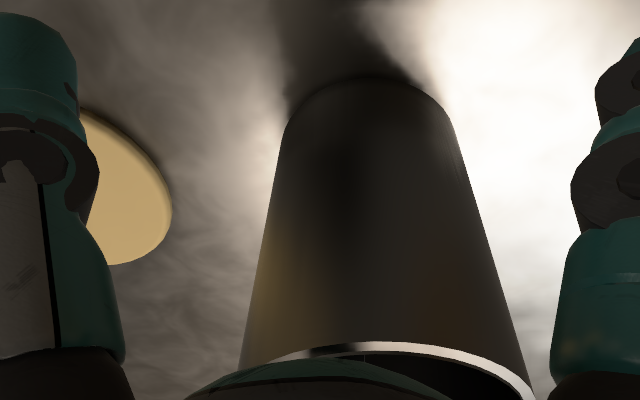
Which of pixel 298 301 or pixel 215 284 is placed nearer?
pixel 298 301

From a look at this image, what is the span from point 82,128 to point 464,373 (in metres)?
0.219

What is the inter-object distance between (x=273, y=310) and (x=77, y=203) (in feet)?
0.382

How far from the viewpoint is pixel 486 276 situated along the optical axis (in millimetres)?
188

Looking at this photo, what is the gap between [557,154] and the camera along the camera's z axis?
31.1cm

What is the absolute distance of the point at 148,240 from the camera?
0.371m

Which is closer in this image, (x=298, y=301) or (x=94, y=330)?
(x=94, y=330)

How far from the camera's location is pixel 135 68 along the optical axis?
28.3cm

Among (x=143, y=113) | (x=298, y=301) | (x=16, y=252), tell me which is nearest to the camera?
(x=16, y=252)

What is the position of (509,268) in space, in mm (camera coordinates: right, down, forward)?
(167, 60, 396)

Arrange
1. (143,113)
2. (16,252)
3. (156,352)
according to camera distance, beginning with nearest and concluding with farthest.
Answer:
(16,252), (143,113), (156,352)

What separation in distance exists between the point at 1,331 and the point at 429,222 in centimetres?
16.1

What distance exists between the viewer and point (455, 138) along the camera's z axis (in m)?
0.278

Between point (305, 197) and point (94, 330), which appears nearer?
point (94, 330)

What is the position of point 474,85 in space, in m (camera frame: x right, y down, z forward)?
(0.096, -0.071, 0.279)

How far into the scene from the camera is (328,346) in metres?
0.151

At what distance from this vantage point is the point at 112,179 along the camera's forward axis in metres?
0.327

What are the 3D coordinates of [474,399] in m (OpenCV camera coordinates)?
(0.077, 0.099, 0.224)

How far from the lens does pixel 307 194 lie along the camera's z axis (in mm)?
216

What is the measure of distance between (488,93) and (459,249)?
13.8 centimetres

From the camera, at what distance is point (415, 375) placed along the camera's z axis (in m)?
0.257

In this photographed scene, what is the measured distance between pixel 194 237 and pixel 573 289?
353 mm

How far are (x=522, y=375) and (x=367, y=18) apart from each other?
0.195 metres
